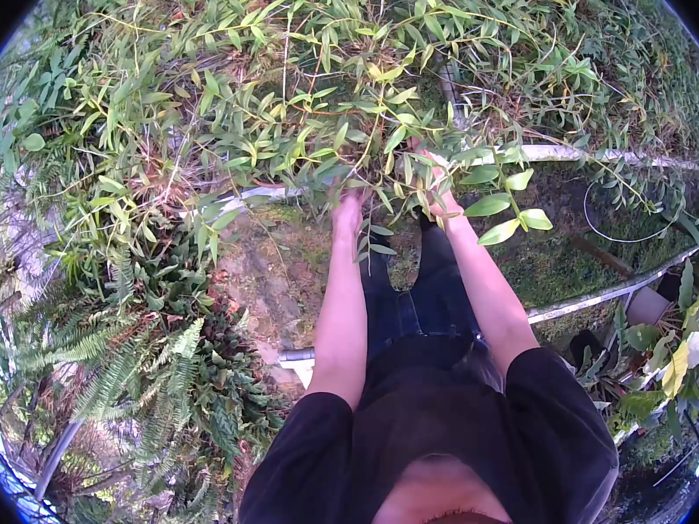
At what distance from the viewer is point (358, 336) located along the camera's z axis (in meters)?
0.421

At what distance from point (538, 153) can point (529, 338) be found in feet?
1.717

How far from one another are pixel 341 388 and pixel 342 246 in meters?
0.251

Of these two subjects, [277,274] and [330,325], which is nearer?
[330,325]

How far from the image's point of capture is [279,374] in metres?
1.654

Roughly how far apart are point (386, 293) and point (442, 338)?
19.0 cm

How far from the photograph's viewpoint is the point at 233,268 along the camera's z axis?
1.369 meters

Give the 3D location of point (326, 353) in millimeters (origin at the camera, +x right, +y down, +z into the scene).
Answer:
(-35, 140, 392)

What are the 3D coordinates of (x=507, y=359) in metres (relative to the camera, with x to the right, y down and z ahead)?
(0.244, 0.150, 0.345)

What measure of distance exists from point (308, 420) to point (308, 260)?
110.4cm

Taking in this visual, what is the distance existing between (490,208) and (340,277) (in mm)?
280

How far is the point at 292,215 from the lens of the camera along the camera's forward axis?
4.178 ft

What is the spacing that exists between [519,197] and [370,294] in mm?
1043

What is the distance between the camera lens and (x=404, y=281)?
1.390 metres

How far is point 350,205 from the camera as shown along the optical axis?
504mm

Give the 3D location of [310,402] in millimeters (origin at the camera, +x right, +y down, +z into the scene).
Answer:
(-52, 184, 317)

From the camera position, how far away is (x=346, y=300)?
44.9 cm

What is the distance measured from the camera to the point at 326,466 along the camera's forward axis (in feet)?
0.676

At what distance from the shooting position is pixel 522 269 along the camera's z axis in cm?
140.4
